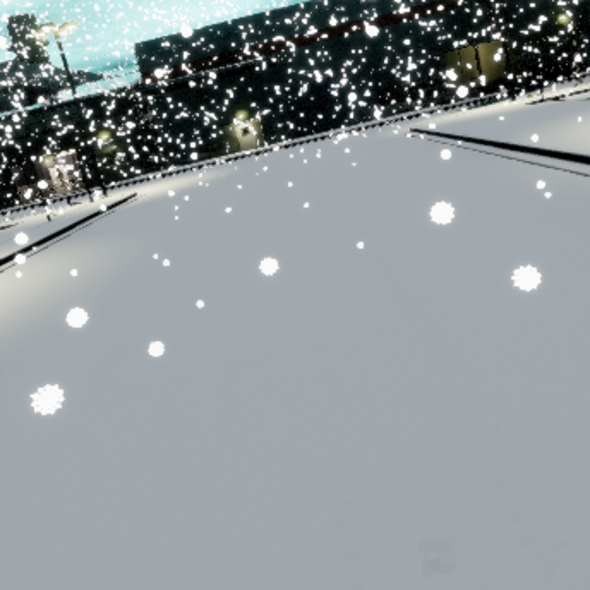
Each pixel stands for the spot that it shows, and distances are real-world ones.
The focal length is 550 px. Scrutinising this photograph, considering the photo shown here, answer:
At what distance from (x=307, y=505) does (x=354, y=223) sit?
26.2 feet

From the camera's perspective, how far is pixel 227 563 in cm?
351

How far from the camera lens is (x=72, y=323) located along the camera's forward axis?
4226 millimetres

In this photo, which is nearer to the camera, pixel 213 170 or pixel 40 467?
pixel 40 467

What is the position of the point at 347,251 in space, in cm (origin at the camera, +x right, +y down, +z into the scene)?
(90, -81, 935)

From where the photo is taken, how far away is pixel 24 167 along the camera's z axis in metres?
49.7

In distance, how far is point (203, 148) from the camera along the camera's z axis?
4742 centimetres

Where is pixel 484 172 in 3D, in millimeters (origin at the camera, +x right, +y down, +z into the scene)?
(4662, -3071, 13091)

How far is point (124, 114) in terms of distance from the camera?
4606cm

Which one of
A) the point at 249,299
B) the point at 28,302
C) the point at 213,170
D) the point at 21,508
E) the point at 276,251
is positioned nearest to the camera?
the point at 21,508

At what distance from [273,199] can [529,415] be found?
45.1 ft

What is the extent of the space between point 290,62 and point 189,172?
14.0 m

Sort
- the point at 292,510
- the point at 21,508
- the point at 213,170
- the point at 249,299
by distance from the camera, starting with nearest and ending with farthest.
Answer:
the point at 292,510, the point at 21,508, the point at 249,299, the point at 213,170

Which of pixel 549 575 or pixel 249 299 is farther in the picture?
pixel 249 299

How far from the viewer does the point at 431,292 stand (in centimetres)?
668

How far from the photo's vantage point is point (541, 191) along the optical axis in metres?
10.0

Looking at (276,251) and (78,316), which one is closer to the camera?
(78,316)

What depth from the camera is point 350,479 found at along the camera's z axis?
3.93 m

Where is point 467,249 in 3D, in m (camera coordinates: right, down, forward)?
(2.50, -0.70, 7.88)

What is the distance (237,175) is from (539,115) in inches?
583

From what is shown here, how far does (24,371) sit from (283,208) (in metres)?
8.86

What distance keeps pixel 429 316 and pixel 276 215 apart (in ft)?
28.8

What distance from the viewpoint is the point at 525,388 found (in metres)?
4.37
